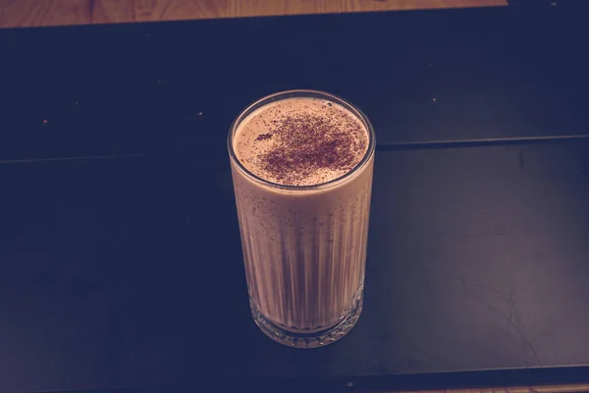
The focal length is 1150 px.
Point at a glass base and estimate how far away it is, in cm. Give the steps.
Location: (309, 337)
Opposite edges: (264, 332), (354, 324)
Span in the image = √((354 - 264)² + (332 - 324)²) = 90 px
Physical span ≈ 5.1 cm
Distance = focal length · physical span / span in the image = 1150 · 5.1 / 90 = 65.2 cm
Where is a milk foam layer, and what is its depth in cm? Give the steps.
Location: (300, 141)
Opposite edges: (234, 143), (367, 139)
Span in the image = √((367 - 234)² + (143 - 139)²) = 133 px
Physical span ≈ 6.9 cm
Distance = focal length · physical span / span in the image = 1150 · 6.9 / 133 = 59.7 cm
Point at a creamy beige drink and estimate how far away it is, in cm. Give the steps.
Location: (302, 212)
Opposite edges: (298, 90), (308, 346)
Span in the image = √((308 - 298)² + (346 - 90)²) = 256 px
Physical span ≈ 13.2 cm
Distance = focal length · physical span / span in the image = 1150 · 13.2 / 256 = 59.3 cm
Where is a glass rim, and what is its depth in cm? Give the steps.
Location: (294, 95)
Opposite edges: (227, 137), (374, 135)
Span in the image = √((374 - 227)² + (137 - 135)²) = 147 px
Physical span ≈ 7.8 cm
Distance = focal length · physical span / span in the image = 1150 · 7.8 / 147 = 61.0 cm
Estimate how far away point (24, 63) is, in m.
0.81
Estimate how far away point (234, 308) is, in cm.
65.4
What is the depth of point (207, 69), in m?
0.80
